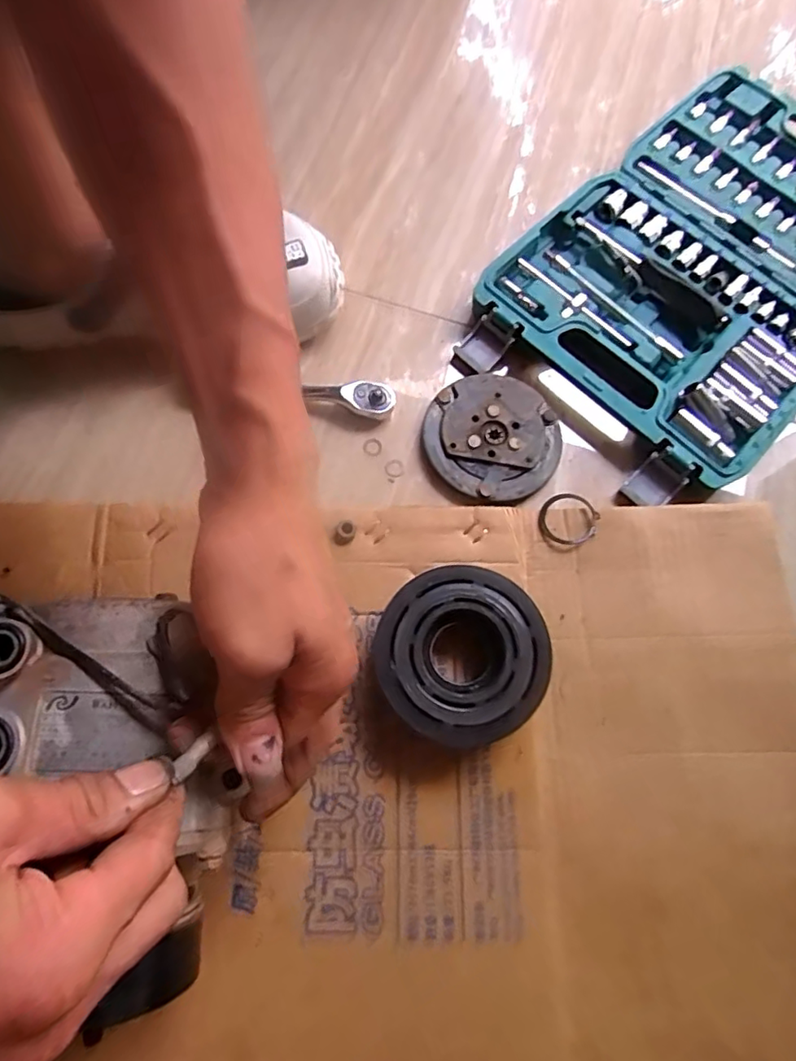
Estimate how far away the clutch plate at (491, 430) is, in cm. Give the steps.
Endpoints: (419, 438), (562, 438)
True size ≈ 10.6 cm
Size in the image = 562 − 419 = 143 px
Focal length ≈ 580 px
Distance = focal length × true size / size in the image = 580 × 10.6 / 143 = 43.0 cm
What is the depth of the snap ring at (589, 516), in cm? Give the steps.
Endpoints: (537, 519), (600, 519)
True size ≈ 4.4 cm
Size in the image = 600 − 537 = 63 px
Distance = focal length × true size / size in the image = 580 × 4.4 / 63 = 40.5 cm
